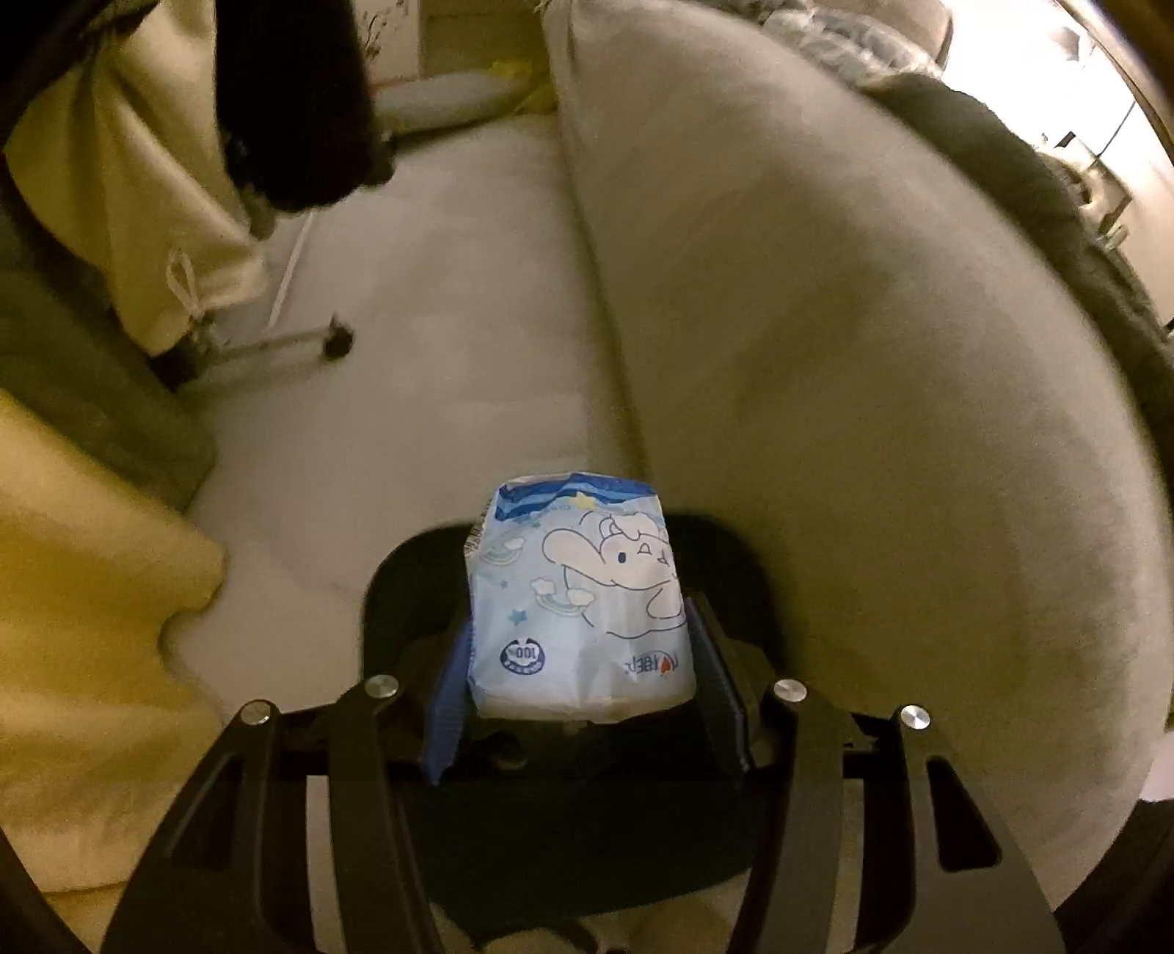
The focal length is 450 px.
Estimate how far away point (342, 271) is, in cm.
62.2
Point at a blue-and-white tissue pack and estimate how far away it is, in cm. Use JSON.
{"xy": [580, 630], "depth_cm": 10.6}
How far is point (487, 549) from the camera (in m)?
0.121
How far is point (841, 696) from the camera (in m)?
0.183
